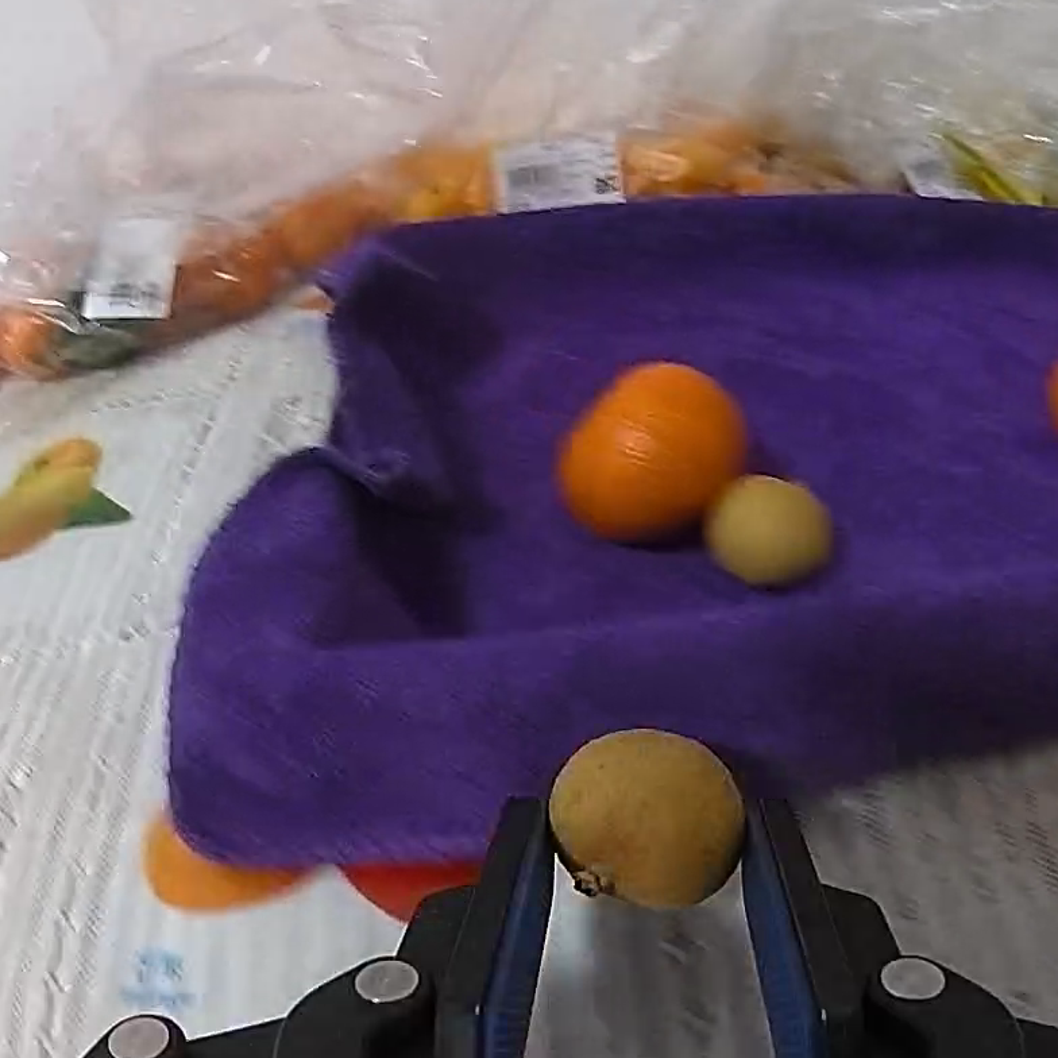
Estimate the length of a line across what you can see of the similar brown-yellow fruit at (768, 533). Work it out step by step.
Real span ≈ 2.8 cm
Endpoints: (707, 518), (833, 549)
Span in the image = √((833 - 707)² + (549 - 518)²) = 130 px
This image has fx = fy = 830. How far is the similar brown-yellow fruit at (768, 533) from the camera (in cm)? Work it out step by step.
Distance from the camera = focal length × real span / span in the image = 830 × 2.8 / 130 = 17.9 cm
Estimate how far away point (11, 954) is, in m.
0.123
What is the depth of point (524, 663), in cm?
12.9
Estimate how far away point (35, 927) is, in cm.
12.9
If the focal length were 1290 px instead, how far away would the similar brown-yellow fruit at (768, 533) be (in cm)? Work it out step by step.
Distance from the camera = focal length × real span / span in the image = 1290 × 2.8 / 130 = 27.8 cm
